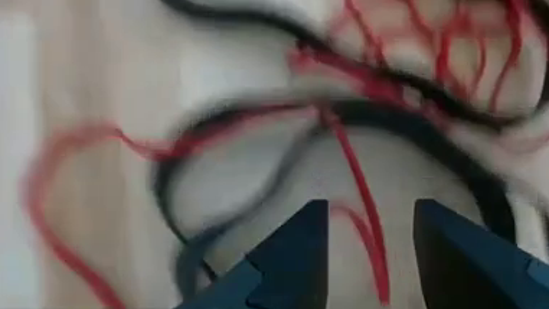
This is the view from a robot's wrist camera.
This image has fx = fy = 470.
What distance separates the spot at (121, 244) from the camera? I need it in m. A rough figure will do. I'd say 0.14 m.
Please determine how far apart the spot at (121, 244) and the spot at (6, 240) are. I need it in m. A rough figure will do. Best guess: 0.03 m.
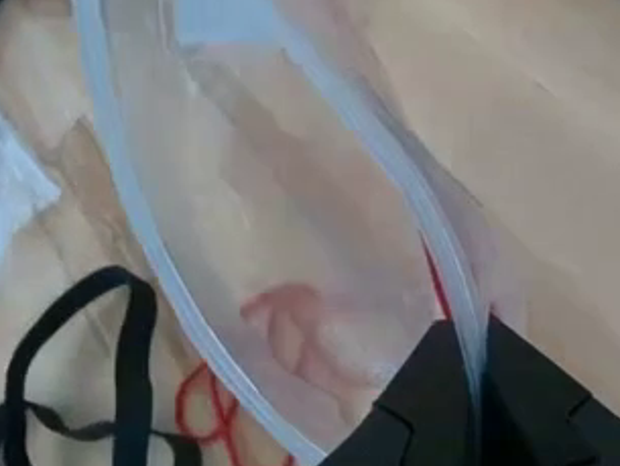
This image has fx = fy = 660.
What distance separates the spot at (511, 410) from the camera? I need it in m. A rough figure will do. I'd say 0.07 m.
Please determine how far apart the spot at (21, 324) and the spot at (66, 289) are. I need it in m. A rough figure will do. Best guess: 0.04 m.
